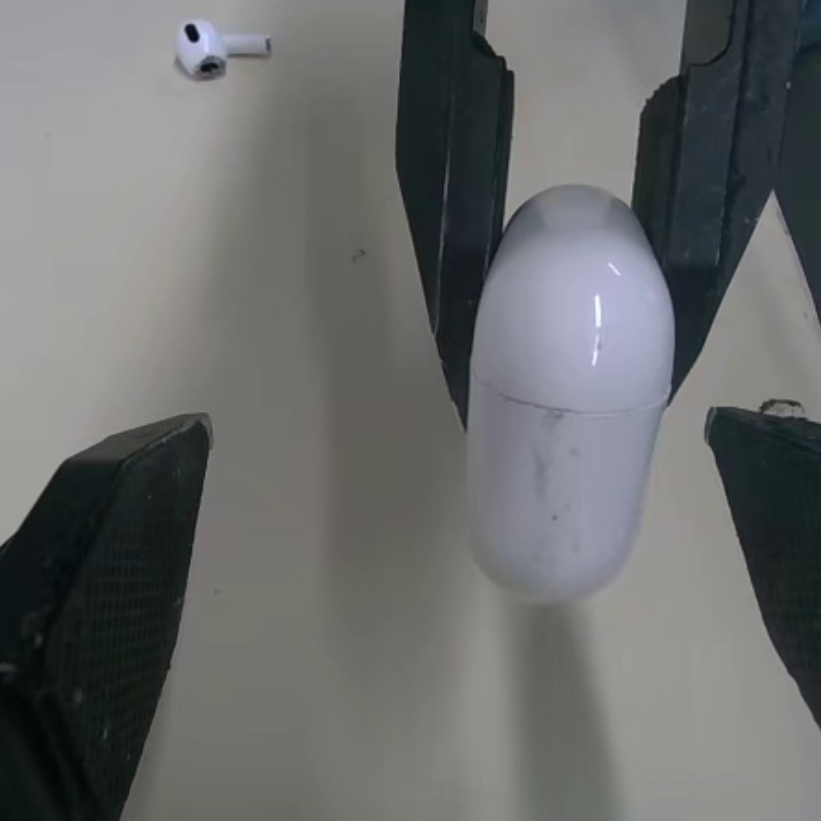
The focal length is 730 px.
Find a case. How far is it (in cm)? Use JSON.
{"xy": [570, 416], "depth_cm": 7.7}
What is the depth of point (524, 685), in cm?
13.8
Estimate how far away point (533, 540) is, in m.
0.080
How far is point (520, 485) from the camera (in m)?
0.080
